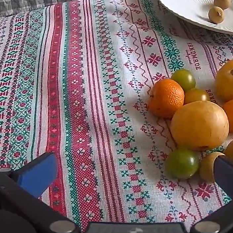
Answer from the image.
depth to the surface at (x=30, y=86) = 28.3 centimeters.
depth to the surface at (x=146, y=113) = 24.8 centimeters.
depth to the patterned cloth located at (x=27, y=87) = 28.2 centimeters.
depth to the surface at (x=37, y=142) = 23.2 centimeters.
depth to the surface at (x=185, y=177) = 19.5 centimeters.
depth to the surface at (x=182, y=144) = 20.1 centimeters.
